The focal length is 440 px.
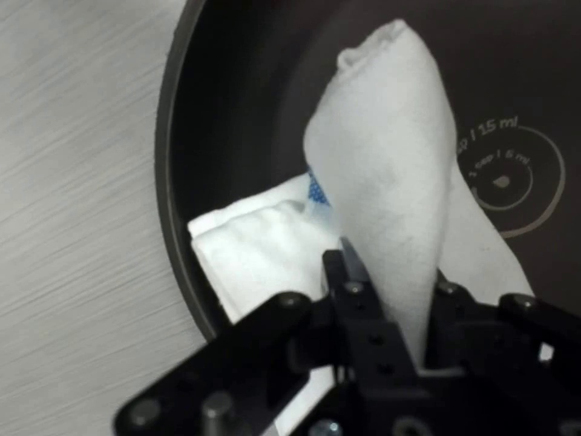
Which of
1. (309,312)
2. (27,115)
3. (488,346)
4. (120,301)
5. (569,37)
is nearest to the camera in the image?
(488,346)

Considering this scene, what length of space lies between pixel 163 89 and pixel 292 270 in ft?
0.302

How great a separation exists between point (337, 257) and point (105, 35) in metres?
0.167

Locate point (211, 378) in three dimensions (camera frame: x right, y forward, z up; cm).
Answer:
(-1.7, 9.3, -3.4)

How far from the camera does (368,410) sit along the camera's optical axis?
7.6cm

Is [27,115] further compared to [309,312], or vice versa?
[27,115]

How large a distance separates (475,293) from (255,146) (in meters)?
0.117

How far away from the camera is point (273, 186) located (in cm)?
21.9

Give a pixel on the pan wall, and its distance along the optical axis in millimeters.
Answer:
(175, 151), 197 millimeters

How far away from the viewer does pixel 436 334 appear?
0.376 feet

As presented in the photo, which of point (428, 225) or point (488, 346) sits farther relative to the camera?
point (428, 225)

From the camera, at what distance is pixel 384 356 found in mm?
94

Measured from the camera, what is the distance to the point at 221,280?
18.0cm

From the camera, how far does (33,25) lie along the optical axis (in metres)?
0.229

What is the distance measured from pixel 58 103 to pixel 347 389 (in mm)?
223

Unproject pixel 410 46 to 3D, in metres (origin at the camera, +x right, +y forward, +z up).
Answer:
(0.036, 0.135, 0.052)

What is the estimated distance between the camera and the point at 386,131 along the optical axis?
13.3cm

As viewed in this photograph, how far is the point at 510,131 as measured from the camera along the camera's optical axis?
19.5 cm
